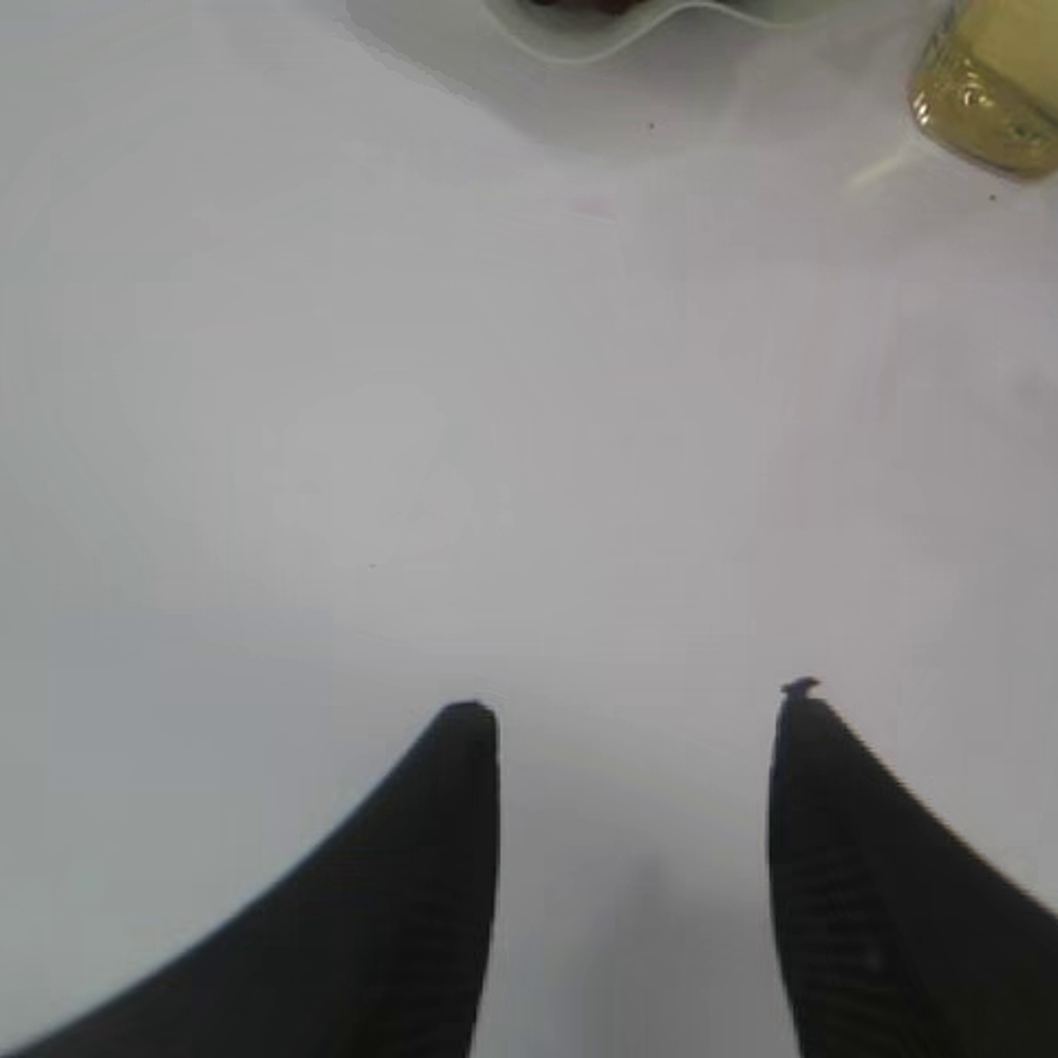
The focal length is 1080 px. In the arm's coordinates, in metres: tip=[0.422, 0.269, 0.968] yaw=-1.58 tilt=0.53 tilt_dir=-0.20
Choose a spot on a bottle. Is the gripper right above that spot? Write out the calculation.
Bottle: at (1023, 78)
Going straight down, the gripper lands at: (550, 703)
Error right in the image: about 0.138 m
Error up in the image: about 0.187 m
Image right, in the arm's axes = (cos(yaw), sin(yaw)) = (cos(-1.58), sin(-1.58)) = (-0.009, -1.000)
Image up, in the arm's axes = (-sin(yaw), cos(yaw)) = (1.000, -0.009)
Move = error right * image right + error up * image up = 0.138 * (-0.009, -1.000) + 0.187 * (1.000, -0.009) = (0.186, -0.140) m
Target = tip + move = (0.422, 0.269) + (0.186, -0.140) = (0.608, 0.129) m
Distance to move = sqrt(0.186^2 + (-0.140)^2) = 0.233 m
Lined up (within 0.02 m)? 0.233 >= 0.02, so no
